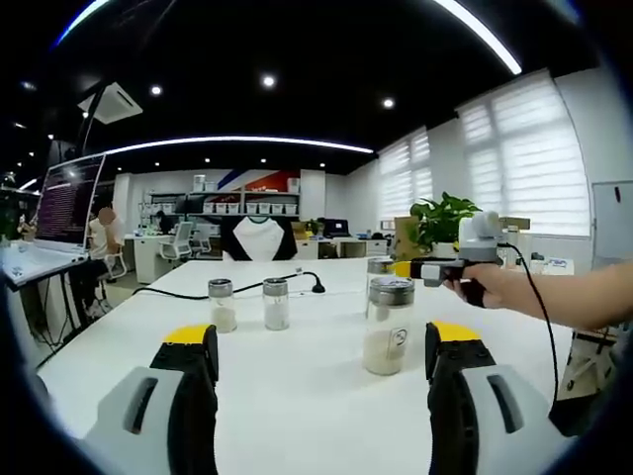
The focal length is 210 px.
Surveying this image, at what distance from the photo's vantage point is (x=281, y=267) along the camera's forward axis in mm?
944

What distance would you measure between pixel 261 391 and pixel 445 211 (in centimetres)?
94.9

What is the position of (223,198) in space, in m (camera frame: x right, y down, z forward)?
(-2.504, -0.908, 4.693)

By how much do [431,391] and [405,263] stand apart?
269 mm

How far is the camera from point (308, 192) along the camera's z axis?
525.0 centimetres

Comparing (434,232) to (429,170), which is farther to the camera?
(429,170)

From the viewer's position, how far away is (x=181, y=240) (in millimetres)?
2570

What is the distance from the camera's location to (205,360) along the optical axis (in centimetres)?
7.2

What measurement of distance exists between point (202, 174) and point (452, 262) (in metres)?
5.72

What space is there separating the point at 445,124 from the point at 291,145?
331.7 centimetres

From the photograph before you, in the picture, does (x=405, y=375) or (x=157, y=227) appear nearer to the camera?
(x=405, y=375)

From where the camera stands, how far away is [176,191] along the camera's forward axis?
4.39 metres

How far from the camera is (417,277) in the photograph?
299 mm

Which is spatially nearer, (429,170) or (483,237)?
(483,237)

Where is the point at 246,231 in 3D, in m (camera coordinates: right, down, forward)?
(-0.450, -0.023, 1.158)

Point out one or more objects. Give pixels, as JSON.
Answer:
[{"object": "black cable", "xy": [247, 287]}]

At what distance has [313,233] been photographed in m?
3.30

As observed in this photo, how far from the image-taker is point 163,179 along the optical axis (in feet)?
13.93
